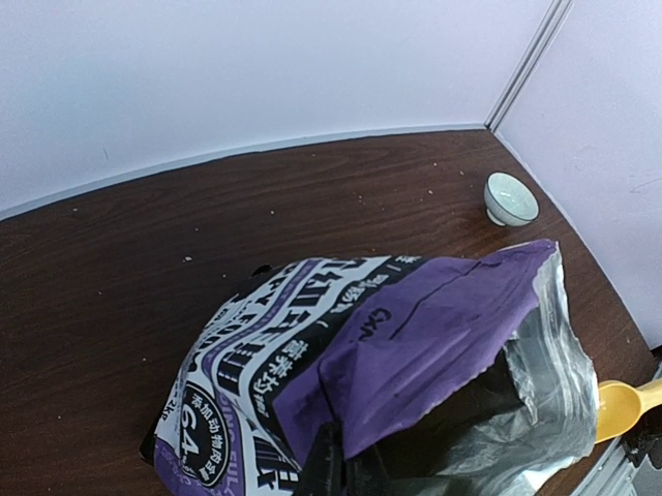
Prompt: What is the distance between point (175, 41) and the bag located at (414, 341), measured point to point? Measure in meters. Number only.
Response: 0.475

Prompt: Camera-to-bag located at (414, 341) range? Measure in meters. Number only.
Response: 0.092

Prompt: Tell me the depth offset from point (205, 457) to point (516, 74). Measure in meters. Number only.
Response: 0.548

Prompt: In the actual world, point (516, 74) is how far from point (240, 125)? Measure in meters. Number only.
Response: 0.661

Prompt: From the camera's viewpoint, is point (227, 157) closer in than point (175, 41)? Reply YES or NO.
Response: NO

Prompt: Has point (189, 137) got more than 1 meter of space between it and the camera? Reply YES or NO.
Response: NO

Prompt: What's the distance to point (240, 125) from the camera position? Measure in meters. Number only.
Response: 0.532

